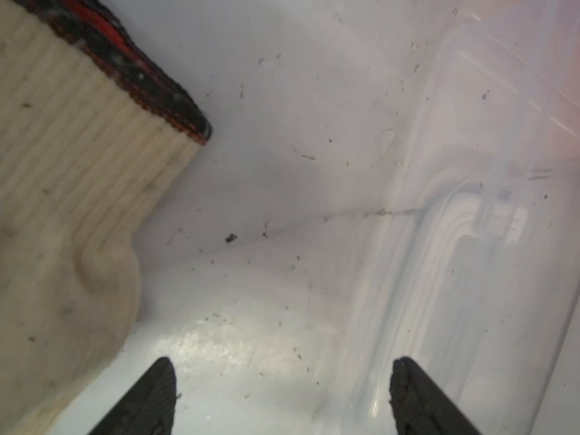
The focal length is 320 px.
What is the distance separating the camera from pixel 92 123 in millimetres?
89

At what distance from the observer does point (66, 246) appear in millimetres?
93

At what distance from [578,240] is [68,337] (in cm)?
26.5

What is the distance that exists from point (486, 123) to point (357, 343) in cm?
11.8

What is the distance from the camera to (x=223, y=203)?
0.378 feet

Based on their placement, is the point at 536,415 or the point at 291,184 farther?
the point at 536,415

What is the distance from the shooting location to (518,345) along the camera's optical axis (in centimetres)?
19.3

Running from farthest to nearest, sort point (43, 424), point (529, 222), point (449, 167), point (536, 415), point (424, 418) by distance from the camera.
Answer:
point (536, 415) → point (529, 222) → point (449, 167) → point (43, 424) → point (424, 418)

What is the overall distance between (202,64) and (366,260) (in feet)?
0.328

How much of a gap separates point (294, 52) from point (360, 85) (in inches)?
1.18

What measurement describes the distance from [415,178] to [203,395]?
12.3cm

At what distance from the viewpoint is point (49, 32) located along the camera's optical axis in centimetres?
8.0

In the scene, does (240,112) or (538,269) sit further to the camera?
(538,269)

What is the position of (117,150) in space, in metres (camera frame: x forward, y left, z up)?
(0.092, 0.051, 0.019)

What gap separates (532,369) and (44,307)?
0.841 feet

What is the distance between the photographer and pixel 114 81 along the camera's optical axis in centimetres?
8.6

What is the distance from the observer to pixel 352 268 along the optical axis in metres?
0.141

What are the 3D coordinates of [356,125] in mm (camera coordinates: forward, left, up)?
(128, -27, 36)

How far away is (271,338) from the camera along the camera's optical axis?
5.26 inches

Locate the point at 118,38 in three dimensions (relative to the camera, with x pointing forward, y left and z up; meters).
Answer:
(0.088, 0.049, 0.048)

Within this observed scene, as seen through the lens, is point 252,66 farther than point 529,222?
No

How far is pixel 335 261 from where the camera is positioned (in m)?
0.137

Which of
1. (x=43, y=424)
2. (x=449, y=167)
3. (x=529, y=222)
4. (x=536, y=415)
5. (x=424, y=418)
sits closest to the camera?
(x=424, y=418)
